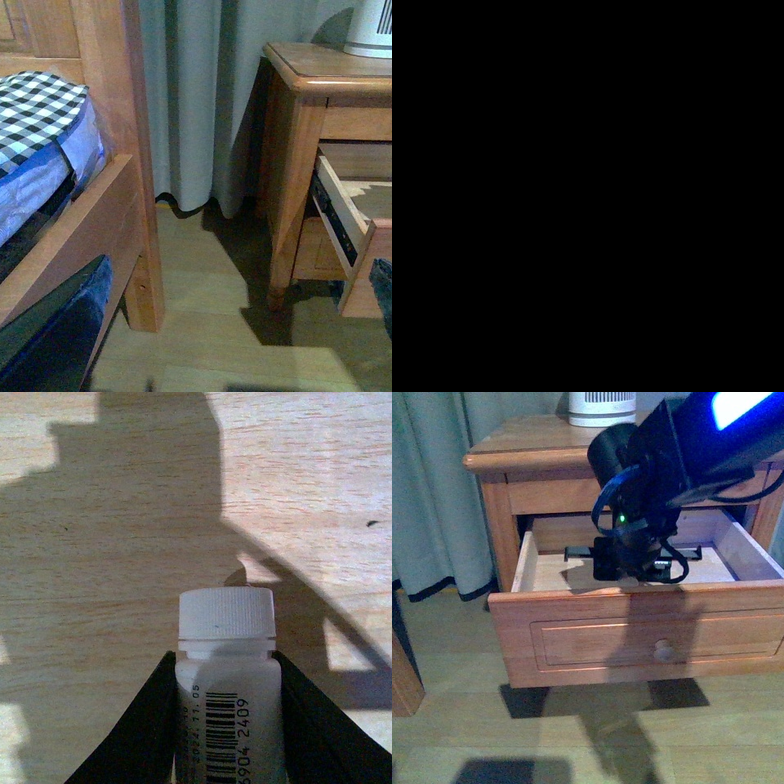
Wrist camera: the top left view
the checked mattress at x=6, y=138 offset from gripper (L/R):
175 mm left
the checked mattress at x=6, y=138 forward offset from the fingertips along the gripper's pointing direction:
178 mm
